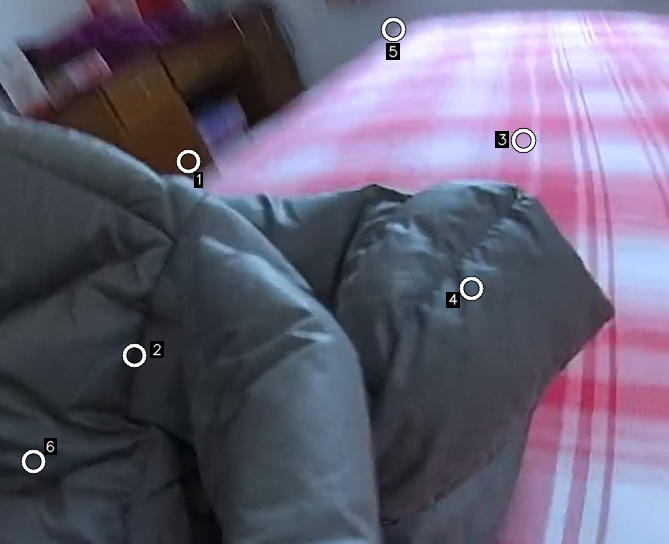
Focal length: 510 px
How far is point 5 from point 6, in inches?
Roughly 88.6 in.
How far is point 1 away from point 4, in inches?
67.9 in or so.
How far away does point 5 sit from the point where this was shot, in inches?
It's 80.3 in away.
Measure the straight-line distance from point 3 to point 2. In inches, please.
Close to 16.5 in.
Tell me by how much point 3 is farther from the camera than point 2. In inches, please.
Depth difference is 12.1 in.
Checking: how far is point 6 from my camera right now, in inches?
Depth: 5.2 in.
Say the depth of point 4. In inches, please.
5.1 in, roughly.
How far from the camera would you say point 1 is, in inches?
Roughly 67.6 in.
